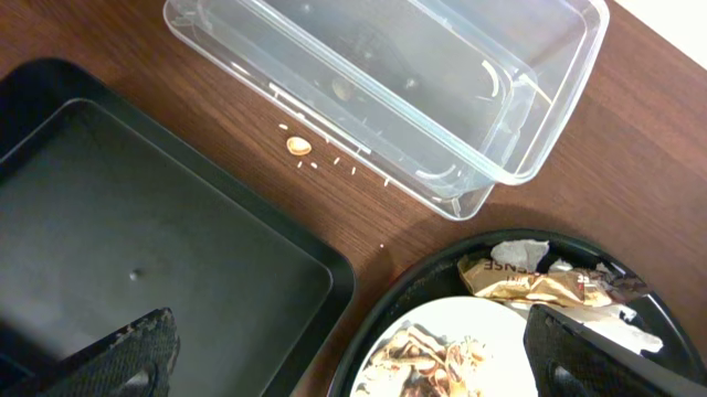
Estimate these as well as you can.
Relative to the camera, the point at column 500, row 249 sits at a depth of 12.5in.
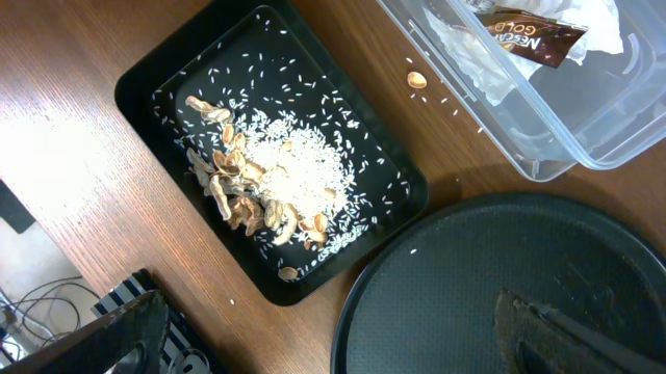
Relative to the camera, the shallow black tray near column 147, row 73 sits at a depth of 12.9in.
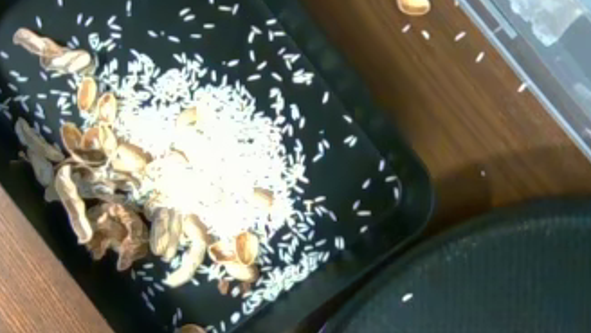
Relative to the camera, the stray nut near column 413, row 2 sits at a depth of 13.9in.
